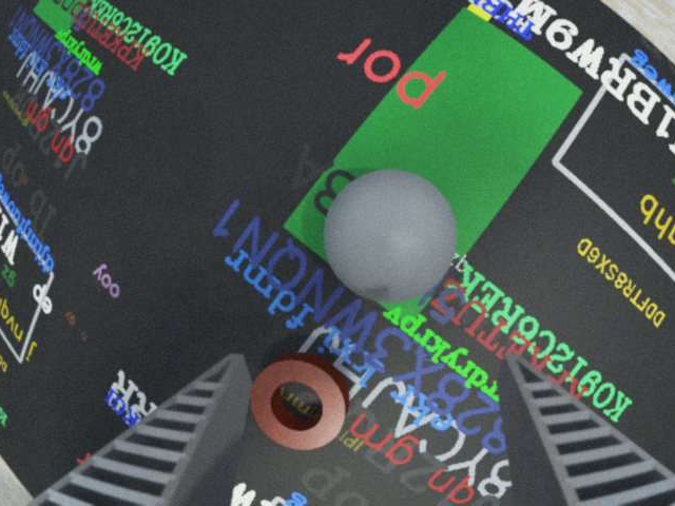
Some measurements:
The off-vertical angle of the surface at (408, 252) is 67 degrees.
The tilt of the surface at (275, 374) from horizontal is 0 degrees.
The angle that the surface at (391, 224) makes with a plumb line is 81 degrees.
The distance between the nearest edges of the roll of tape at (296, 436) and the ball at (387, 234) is 2 inches.
